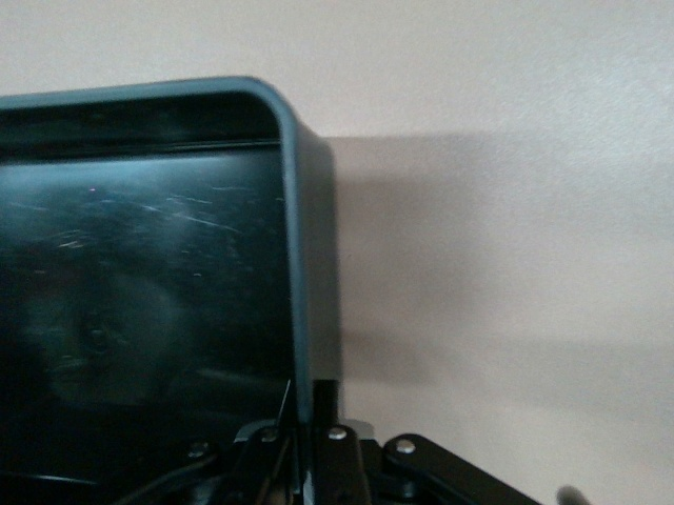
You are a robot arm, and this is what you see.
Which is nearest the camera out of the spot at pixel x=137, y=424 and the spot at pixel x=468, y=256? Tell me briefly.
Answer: The spot at pixel x=468, y=256 is closest.
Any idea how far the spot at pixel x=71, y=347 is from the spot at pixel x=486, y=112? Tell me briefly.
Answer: It's about 10.0in.
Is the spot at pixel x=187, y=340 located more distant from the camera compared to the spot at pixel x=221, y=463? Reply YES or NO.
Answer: YES
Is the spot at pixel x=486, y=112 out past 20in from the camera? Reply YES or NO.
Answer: NO
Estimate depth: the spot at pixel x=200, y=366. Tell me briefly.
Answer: It's roughly 8.8in from the lens.
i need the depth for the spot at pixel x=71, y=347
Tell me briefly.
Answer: That's 9.1in.
